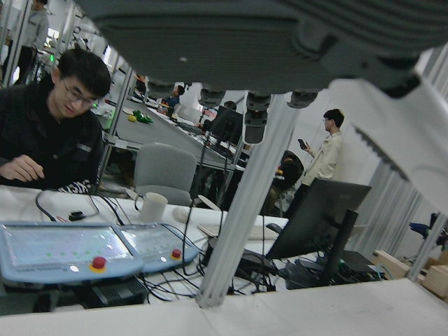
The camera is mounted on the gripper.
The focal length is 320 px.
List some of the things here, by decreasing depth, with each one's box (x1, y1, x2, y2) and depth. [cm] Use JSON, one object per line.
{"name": "white mug", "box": [135, 192, 168, 223], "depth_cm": 116.9}
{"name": "black cable connector", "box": [69, 211, 85, 221], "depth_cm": 100.2}

